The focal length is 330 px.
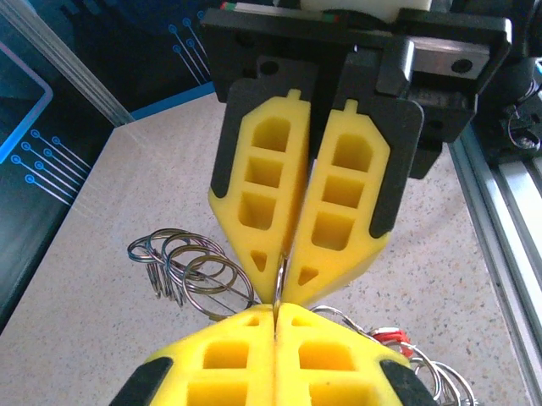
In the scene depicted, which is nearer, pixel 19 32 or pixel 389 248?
pixel 389 248

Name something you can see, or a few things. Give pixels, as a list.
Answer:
- keyring (279, 275)

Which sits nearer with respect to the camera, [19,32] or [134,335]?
[134,335]

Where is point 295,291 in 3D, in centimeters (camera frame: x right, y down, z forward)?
(0.7, 2.5, 9.4)

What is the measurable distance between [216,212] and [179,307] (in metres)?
0.36

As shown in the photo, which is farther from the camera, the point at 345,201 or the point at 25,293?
the point at 25,293

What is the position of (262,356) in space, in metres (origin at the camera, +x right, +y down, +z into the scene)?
(-0.002, 0.030, 0.064)

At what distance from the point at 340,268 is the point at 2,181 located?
727 mm

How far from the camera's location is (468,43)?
0.337 feet

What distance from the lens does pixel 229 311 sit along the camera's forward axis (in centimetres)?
38.2

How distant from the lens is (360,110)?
0.09 meters

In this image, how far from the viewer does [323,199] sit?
9.9 centimetres

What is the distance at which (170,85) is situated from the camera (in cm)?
79.9

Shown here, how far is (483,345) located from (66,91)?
890mm

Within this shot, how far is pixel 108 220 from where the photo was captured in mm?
600

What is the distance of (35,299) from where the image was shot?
0.56m

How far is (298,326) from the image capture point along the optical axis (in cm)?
8.0

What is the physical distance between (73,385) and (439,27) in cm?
52.2
